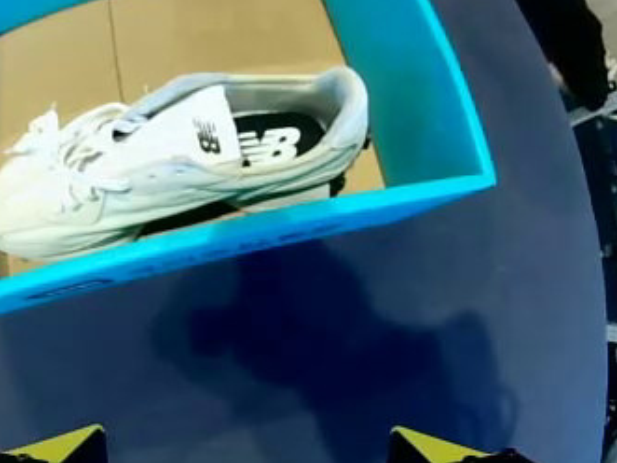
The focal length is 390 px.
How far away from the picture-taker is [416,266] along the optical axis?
350 millimetres

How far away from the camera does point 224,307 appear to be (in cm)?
30.7

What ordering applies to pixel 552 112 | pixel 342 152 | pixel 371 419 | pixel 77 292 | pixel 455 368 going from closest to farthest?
pixel 342 152 → pixel 77 292 → pixel 371 419 → pixel 455 368 → pixel 552 112

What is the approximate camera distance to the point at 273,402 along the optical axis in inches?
12.03

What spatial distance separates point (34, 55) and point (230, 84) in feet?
0.779

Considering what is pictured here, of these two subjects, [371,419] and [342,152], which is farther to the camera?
[371,419]

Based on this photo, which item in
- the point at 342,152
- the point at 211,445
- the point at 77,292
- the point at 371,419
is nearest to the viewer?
the point at 342,152

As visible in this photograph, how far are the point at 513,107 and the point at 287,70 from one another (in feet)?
0.885

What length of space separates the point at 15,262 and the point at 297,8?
1.173 ft

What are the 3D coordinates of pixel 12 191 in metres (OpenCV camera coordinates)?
(-0.203, -0.036, 0.216)

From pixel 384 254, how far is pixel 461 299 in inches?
3.64

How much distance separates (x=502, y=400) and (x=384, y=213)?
26.9 centimetres

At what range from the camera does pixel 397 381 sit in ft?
1.091

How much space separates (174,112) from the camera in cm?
21.5

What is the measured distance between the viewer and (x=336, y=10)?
1.126 ft

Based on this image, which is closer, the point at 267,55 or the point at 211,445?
the point at 211,445

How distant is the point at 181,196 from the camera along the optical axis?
219 millimetres

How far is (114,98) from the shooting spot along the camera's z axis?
1.005 feet

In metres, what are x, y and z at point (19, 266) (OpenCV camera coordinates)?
(-0.242, 0.021, 0.265)

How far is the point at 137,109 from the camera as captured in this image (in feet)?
0.702

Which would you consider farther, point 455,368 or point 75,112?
point 455,368

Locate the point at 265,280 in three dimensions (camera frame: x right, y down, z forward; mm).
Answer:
(-35, 40, 317)

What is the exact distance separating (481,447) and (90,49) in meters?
0.564
